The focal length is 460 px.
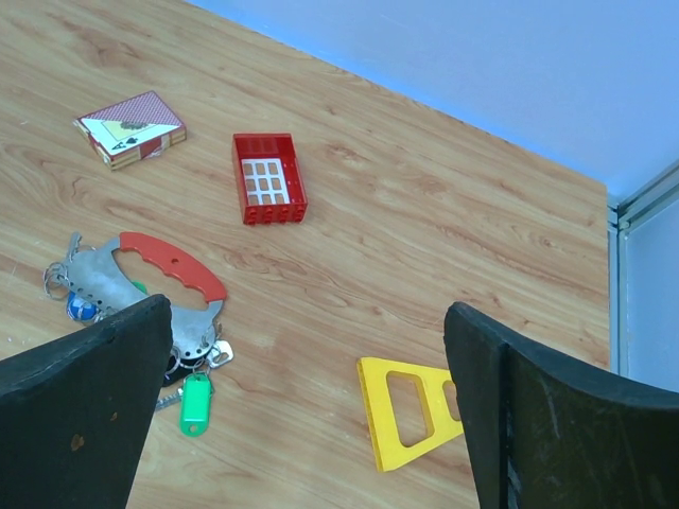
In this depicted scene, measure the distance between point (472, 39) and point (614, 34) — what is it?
152mm

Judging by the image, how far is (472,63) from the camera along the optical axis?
581 millimetres

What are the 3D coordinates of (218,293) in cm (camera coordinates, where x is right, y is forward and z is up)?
(-11.3, 42.0, -3.6)

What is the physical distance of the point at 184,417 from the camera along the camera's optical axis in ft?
1.185

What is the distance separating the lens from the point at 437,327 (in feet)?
1.538

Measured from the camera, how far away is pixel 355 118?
59.3cm

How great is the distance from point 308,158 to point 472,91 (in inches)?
9.88

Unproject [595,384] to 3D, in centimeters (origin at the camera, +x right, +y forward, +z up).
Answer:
(4.3, 7.8, -2.2)

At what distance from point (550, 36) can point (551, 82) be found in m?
0.059

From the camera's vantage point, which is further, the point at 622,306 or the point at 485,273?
the point at 622,306

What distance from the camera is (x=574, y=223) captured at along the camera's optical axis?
0.599m

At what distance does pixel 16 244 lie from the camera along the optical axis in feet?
1.305

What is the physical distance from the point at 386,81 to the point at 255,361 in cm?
43.7

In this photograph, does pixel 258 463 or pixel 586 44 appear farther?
pixel 586 44

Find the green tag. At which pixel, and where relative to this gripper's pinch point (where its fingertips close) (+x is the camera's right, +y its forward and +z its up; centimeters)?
(194, 403), offset (-10.8, 21.8, -10.4)

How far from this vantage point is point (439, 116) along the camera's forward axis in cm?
63.9

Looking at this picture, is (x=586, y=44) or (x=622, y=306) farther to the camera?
(x=622, y=306)

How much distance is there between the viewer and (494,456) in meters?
0.105
